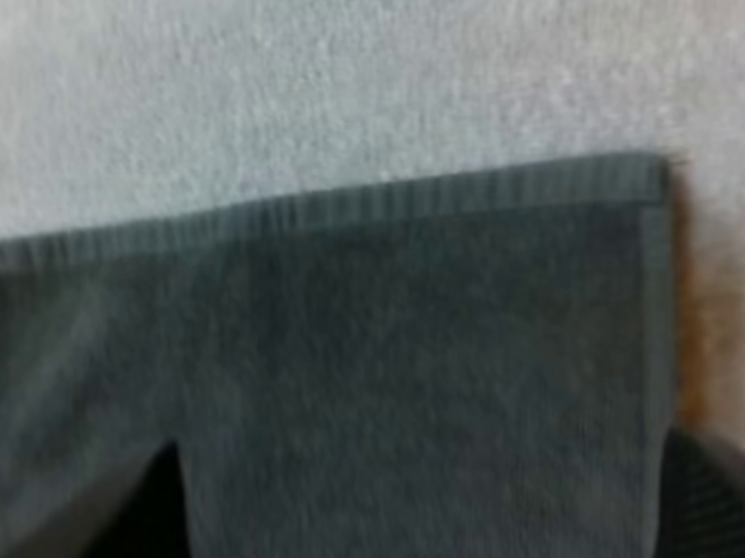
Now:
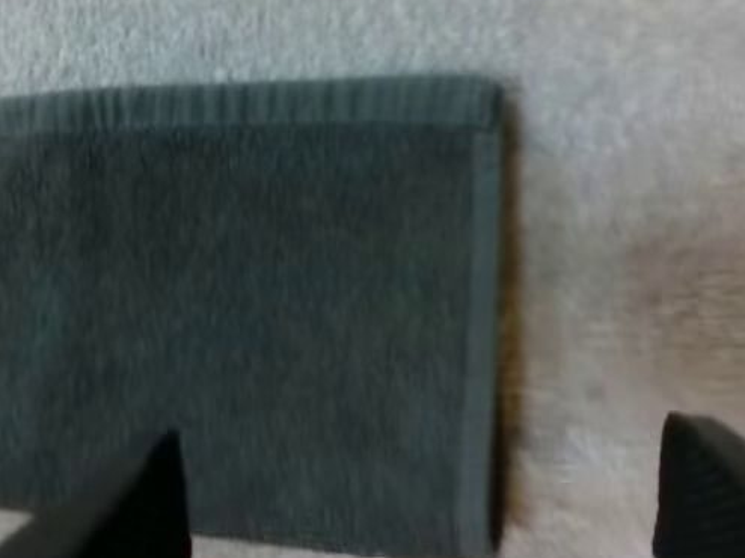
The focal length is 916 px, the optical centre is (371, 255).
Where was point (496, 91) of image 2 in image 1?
[663, 166]
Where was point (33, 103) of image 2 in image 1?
[217, 216]
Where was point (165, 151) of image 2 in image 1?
[335, 249]
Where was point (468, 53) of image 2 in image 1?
[630, 132]
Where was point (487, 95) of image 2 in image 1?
[654, 171]
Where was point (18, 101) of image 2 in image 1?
[203, 215]
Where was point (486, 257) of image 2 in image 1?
[663, 331]
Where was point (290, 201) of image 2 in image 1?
[457, 288]
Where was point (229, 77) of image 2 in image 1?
[395, 176]
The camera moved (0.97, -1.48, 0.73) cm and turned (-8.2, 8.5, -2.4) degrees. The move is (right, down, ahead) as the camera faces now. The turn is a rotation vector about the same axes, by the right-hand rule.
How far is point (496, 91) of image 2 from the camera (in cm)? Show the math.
Match in image 1: (663, 166)
Lens distortion: small
With the camera's turn undone = (663, 166) rotated by (8.2, -8.5, 2.4) degrees = (530, 46)
Shift in y = 46 − 91 = -45 px
Pixels from centre = 46 − 255 = -209 px
Depth = (focal length × move down − pixels from centre × move ahead) ÷ shift = (916 × (-1.48) − (-209) × 0.73) ÷ (-45) = (-1355.68 − (-152.57)) ÷ (-45) = -1203.11 ÷ (-45) = 26.7 cm
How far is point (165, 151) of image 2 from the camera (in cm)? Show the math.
Match in image 1: (335, 249)
Lens distortion: small
With the camera's turn undone = (335, 249) rotated by (8.2, -8.5, 2.4) degrees = (199, 111)
Shift in y = 111 − 151 = -40 px
Pixels from centre = 111 − 255 = -144 px
Depth = (focal length × move down − pixels from centre × move ahead) ÷ shift = (916 × (-1.48) − (-144) × 0.73) ÷ (-40) = (-1355.68 − (-105.12)) ÷ (-40) = -1250.56 ÷ (-40) = 31.3 cm
